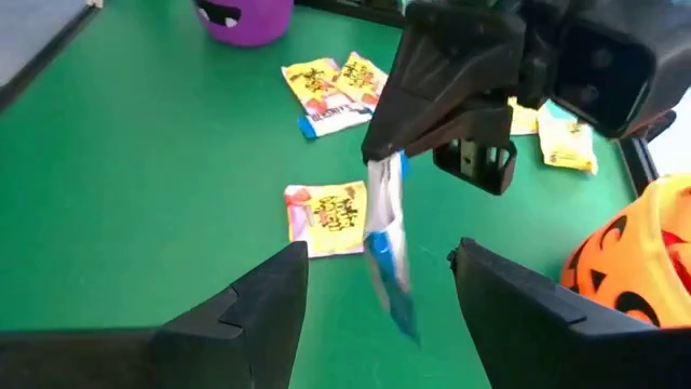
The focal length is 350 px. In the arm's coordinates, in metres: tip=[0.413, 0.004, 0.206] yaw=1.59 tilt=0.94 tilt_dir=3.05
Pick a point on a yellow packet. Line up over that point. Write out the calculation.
Yellow packet: pixel (327, 209)
Spot straight below the gripper: (325, 355)
Gap right in the image ≈ -0.003 m
Gap up in the image ≈ 0.131 m
Image right, in the arm's axes = (cos(yaw), sin(yaw)) = (cos(1.59), sin(1.59)) = (-0.019, 1.000)
Image up, in the arm's axes = (-sin(yaw), cos(yaw)) = (-1.000, -0.019)
Move = gap right × image right + gap up × image up = -0.003 × (-0.019, 1.000) + 0.131 × (-1.000, -0.019) = (-0.131, -0.005) m
Target = tip + move = (0.413, 0.004) + (-0.131, -0.005) = (0.282, -0.001) m
Length of the move = √((-0.131)² + (-0.005)²) = 0.131 m
Lined up before the move (within 0.02 m)? 0.131 ≥ 0.02, so no
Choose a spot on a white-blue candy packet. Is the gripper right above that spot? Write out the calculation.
White-blue candy packet: pixel (384, 231)
Spot straight below the gripper: (325, 355)
Gap right in the image ≈ 0.006 m
Gap up in the image ≈ 0.019 m
Image right, in the arm's axes = (cos(yaw), sin(yaw)) = (cos(1.59), sin(1.59)) = (-0.019, 1.000)
Image up, in the arm's axes = (-sin(yaw), cos(yaw)) = (-1.000, -0.019)
Move = gap right × image right + gap up × image up = 0.006 × (-0.019, 1.000) + 0.019 × (-1.000, -0.019) = (-0.019, 0.006) m
Target = tip + move = (0.413, 0.004) + (-0.019, 0.006) = (0.394, 0.010) m
Length of the move = √((-0.019)² + 0.006²) = 0.01992 m
Lined up (within 0.02 m)? 0.01992 < 0.02, so yes
